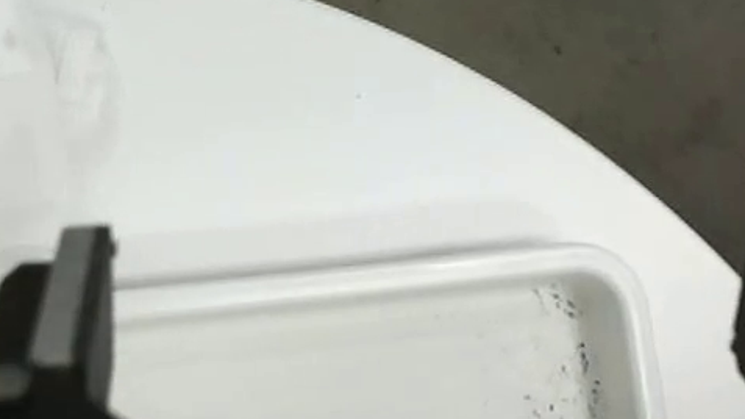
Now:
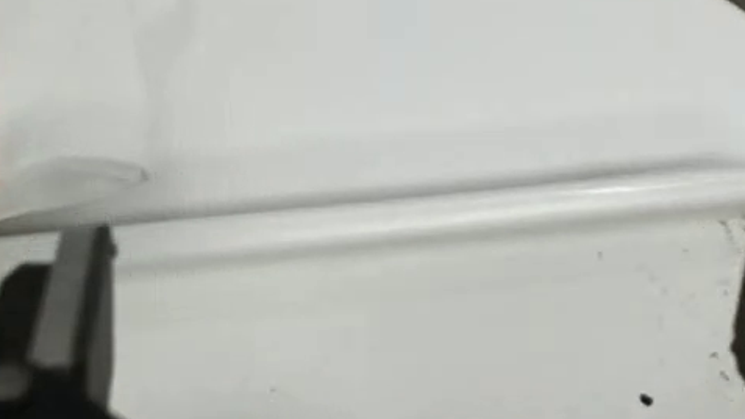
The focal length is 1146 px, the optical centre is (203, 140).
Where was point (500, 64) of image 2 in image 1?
[359, 165]
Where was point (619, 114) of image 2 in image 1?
[454, 204]
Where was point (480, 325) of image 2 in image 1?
[341, 374]
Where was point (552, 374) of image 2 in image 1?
[398, 413]
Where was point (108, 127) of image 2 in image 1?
[43, 220]
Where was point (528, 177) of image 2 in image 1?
[381, 255]
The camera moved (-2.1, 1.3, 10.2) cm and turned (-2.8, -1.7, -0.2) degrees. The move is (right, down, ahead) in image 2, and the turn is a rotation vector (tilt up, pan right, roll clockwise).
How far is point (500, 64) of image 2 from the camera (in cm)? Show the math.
Same point in image 1: (359, 165)
Lens distortion: small
Corrected for the turn = (359, 165) rotated by (2.8, 1.7, 0.2) degrees = (394, 110)
Shift in x = 394 - 500 = -106 px
Pixels from centre = 394 - 203 = 191 px
Depth = (focal length × move right - pixels from centre × move ahead) / shift = (1146 × (-2.1) - 191 × 10.2) / (-106) = (-2406.6 - 1948.2) / (-106) = -4354.8 / (-106) = 41.1 cm
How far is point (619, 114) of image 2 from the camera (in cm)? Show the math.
Same point in image 1: (454, 204)
Lens distortion: small
Corrected for the turn = (454, 204) rotated by (2.8, 1.7, 0.2) degrees = (489, 149)
Shift in x = 489 - 619 = -130 px
Pixels from centre = 489 - 203 = 286 px
Depth = (focal length × move right - pixels from centre × move ahead) / shift = (1146 × (-2.1) - 286 × 10.2) / (-130) = (-2406.6 - 2917.2) / (-130) = -5323.8 / (-130) = 41.0 cm
